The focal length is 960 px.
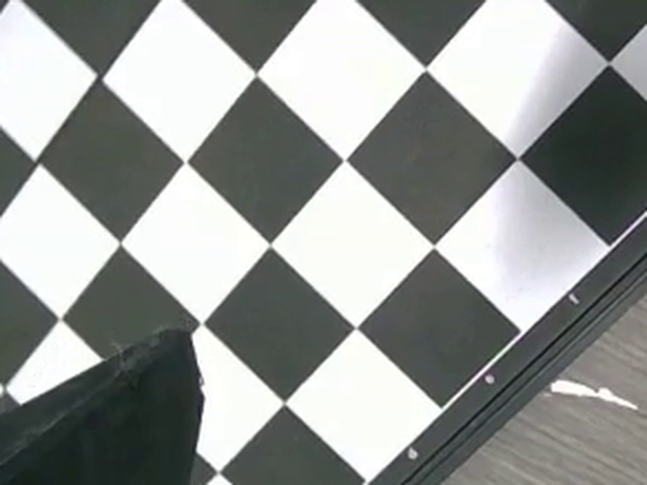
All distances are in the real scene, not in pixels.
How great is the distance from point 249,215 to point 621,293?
113 mm

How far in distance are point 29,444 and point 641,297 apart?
20.1 cm

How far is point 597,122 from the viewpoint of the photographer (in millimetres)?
254

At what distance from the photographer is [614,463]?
0.288 metres

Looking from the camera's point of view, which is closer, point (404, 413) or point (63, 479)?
point (63, 479)

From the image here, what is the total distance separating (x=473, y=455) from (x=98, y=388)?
188 mm

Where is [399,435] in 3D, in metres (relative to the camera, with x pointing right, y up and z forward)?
(0.024, -0.059, 0.295)

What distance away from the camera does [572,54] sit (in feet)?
0.827

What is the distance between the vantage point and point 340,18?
0.272 m

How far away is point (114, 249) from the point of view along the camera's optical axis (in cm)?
31.4

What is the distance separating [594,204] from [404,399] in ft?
0.274

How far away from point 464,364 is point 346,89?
0.287 ft

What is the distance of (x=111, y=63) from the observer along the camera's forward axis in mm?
300

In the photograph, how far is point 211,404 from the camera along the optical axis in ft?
1.031

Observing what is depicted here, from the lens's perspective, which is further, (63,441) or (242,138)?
(242,138)

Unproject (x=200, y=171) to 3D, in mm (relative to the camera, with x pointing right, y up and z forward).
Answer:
(-35, 21, 298)

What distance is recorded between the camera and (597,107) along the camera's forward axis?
25.3 cm

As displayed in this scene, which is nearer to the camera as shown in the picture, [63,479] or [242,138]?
[63,479]

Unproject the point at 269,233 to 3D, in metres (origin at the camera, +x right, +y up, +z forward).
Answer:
(-0.015, 0.003, 0.294)

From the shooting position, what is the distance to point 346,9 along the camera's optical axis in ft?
0.889

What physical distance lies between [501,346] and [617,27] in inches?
3.82
